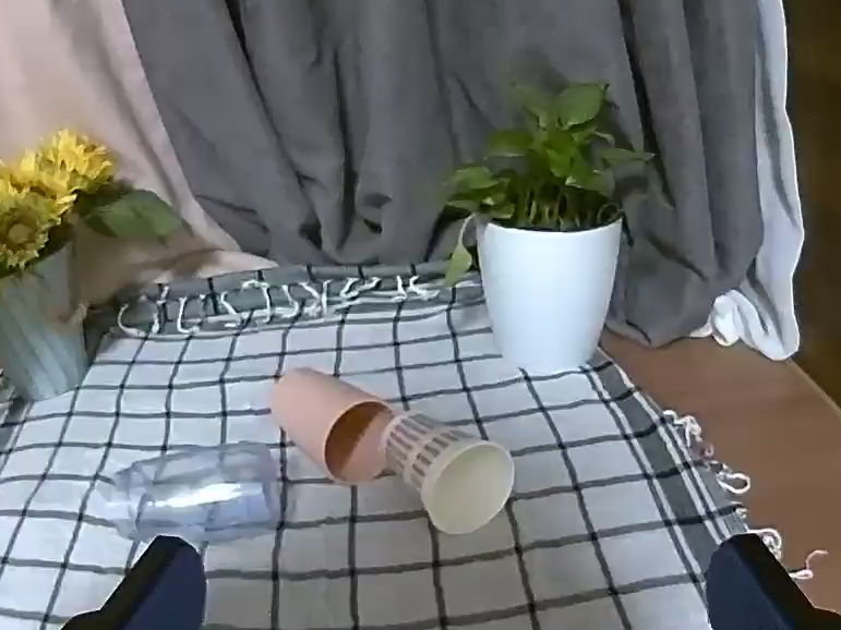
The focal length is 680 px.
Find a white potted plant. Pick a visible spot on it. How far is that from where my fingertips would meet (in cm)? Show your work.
Where the fingertips would meet: pixel (460, 542), depth ≈ 12.9 cm
White potted plant: pixel (544, 195), depth ≈ 60.1 cm
Ahead = object depth - fingertip depth = 60.1 - 12.9 = 47.2 cm
Right of the fingertips ≈ 8.1 cm
Down from the fingertips ≈ -18.4 cm
Straight-line distance = √(ahead² + right² + down²) = √(47.2² + 8.1² + (-18.4)²) = 51.3 cm
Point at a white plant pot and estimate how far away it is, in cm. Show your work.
Location: (551, 283)
Opposite edges: (487, 299), (611, 295)
Size in pixels = √((611 - 487)² + (299 - 295)²) = 124 px
Actual size ≈ 11.8 cm
Depth = focal length · actual size / size in pixels = 680 · 11.8 / 124 = 64.7 cm
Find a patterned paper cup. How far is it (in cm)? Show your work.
Location: (459, 475)
Opposite edges: (384, 450), (505, 503)
Size in pixels = √((505 - 384)² + (503 - 450)²) = 132 px
Actual size ≈ 9.9 cm
Depth = focal length · actual size / size in pixels = 680 · 9.9 / 132 = 51.0 cm
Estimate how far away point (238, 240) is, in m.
0.797
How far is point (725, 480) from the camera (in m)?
0.510
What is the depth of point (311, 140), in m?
0.690
